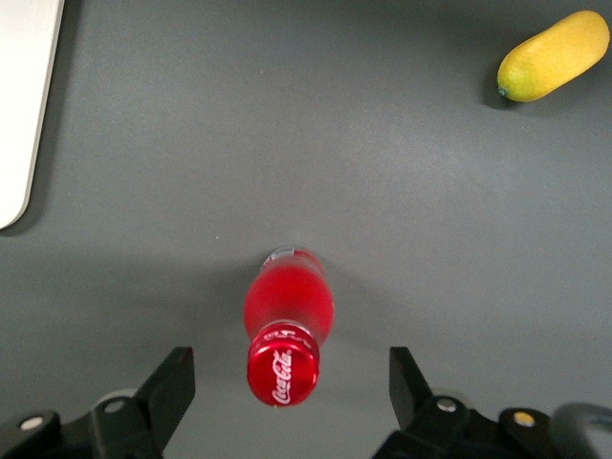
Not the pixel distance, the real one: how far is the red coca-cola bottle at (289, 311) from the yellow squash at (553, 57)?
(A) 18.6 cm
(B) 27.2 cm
(B) 27.2 cm
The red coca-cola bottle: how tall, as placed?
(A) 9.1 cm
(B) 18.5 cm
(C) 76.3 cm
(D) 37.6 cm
(B) 18.5 cm
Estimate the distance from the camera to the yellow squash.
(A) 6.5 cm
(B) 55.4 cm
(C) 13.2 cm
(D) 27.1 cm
(D) 27.1 cm
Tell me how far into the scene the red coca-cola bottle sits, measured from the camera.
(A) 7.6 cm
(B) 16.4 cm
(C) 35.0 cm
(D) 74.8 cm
(B) 16.4 cm
